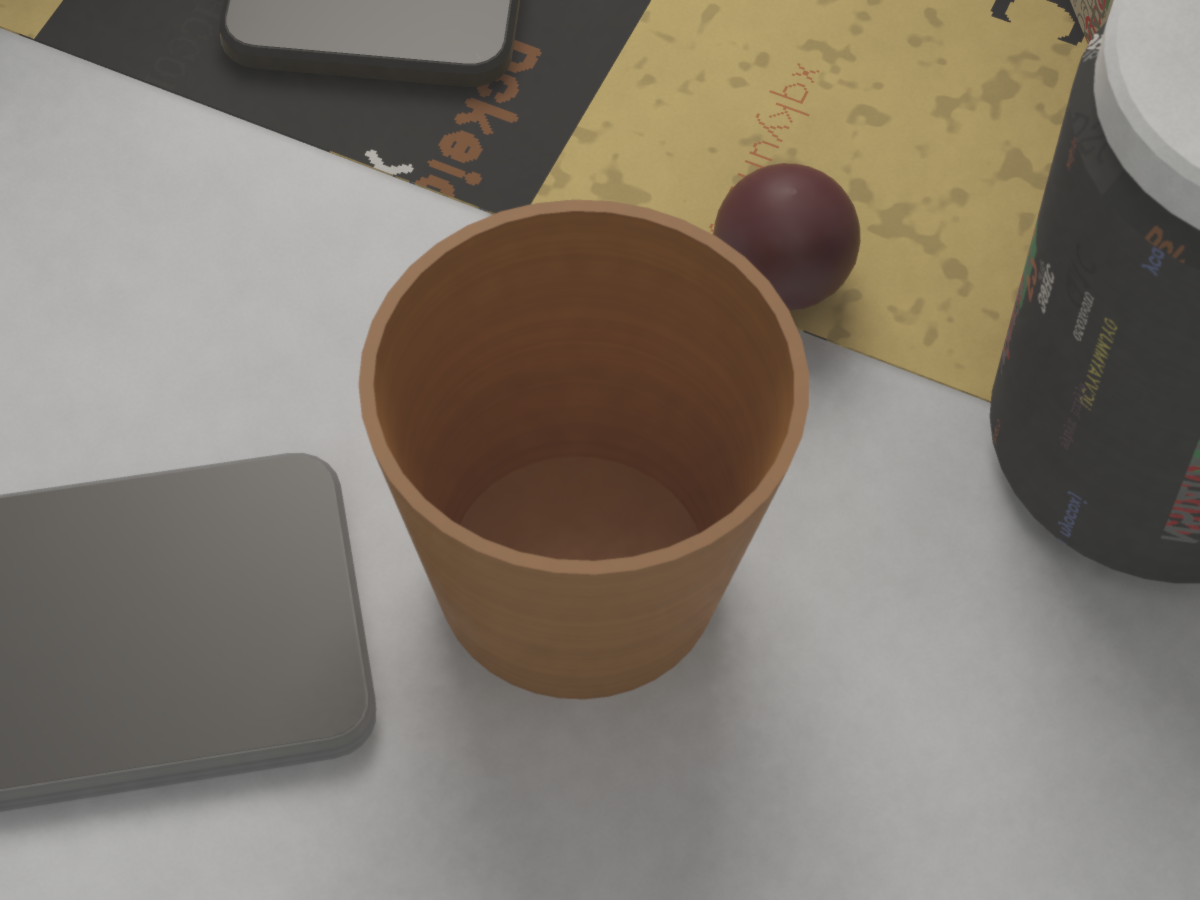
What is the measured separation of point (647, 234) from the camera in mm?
568

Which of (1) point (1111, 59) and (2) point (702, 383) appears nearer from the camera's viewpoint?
(1) point (1111, 59)

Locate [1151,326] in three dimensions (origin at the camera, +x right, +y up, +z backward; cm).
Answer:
(10.9, 2.4, -53.5)

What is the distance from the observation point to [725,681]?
59.6cm

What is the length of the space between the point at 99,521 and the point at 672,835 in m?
0.146

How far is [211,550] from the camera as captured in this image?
1.974ft

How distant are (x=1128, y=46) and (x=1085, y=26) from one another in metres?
0.182

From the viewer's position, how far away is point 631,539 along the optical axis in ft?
2.003

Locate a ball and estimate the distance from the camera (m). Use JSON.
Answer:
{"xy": [792, 230], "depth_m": 0.622}

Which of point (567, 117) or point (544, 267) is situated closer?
point (544, 267)

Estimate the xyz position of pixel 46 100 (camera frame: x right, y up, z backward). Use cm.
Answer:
(-13.9, 8.8, -68.0)

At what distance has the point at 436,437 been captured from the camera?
58.7 cm

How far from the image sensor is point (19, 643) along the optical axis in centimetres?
58.8

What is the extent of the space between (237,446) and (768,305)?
0.463 feet

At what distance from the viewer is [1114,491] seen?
58.3 centimetres

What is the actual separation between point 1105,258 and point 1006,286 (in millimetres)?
122

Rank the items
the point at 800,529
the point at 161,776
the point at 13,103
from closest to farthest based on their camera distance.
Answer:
1. the point at 161,776
2. the point at 800,529
3. the point at 13,103

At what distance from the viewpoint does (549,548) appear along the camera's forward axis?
0.609m
